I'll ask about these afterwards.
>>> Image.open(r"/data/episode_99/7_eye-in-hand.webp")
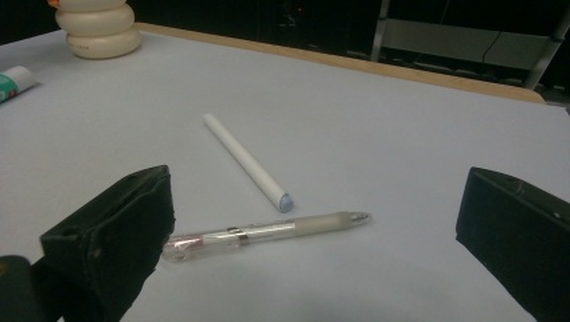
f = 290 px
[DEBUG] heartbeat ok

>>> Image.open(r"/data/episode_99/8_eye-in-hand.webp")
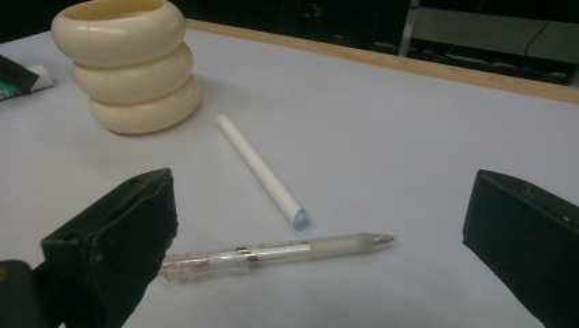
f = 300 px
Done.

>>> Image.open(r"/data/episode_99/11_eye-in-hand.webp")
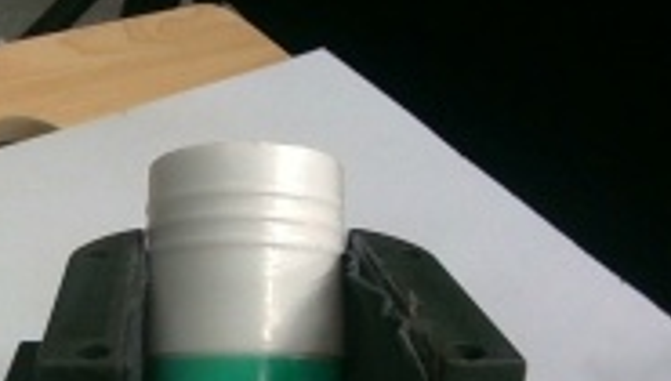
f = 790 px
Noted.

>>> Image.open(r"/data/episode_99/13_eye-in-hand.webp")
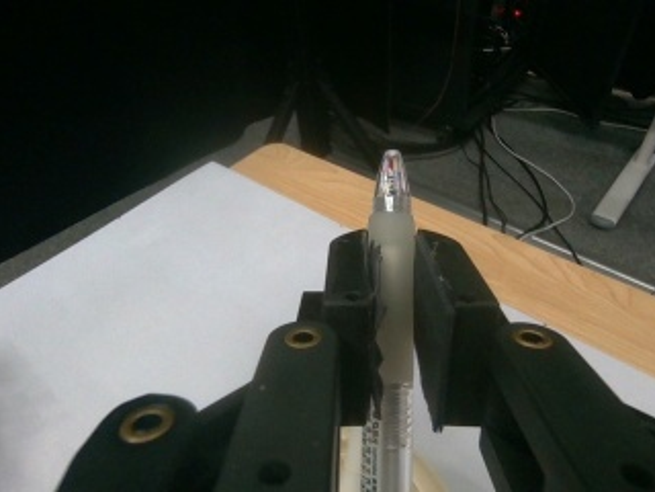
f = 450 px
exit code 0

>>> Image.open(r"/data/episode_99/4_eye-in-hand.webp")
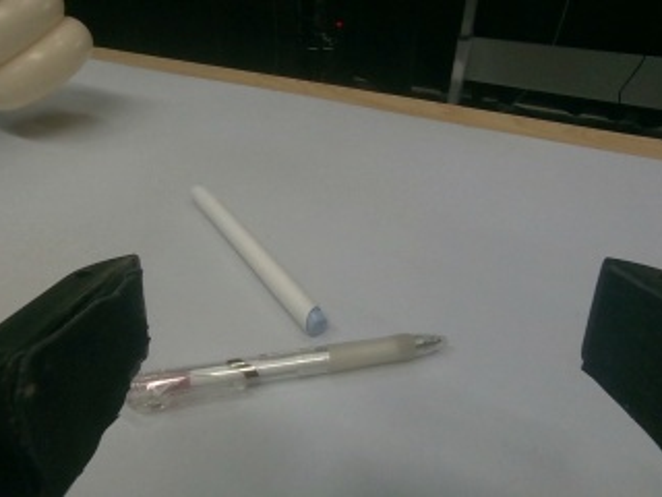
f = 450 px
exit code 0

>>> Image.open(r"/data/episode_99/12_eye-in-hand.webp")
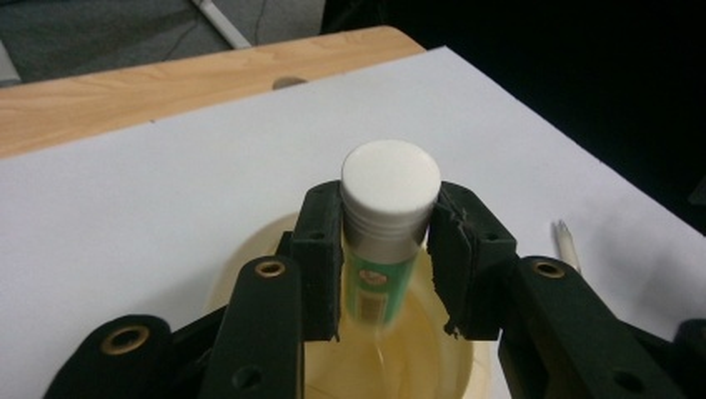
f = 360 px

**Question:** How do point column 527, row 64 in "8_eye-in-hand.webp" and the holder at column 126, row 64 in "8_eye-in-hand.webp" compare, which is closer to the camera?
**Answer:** The holder at column 126, row 64 in "8_eye-in-hand.webp"

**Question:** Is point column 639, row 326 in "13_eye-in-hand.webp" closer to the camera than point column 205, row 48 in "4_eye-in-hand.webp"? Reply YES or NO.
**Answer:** YES

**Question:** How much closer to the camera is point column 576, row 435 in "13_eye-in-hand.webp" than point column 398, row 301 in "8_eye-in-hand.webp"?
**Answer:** 0.107 m

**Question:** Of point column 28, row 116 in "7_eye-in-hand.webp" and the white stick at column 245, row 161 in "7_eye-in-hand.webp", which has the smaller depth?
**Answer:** The white stick at column 245, row 161 in "7_eye-in-hand.webp"

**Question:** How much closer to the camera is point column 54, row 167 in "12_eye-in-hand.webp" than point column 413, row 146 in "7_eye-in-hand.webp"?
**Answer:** 0.044 m

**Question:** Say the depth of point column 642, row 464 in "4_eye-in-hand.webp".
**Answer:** 0.168 m

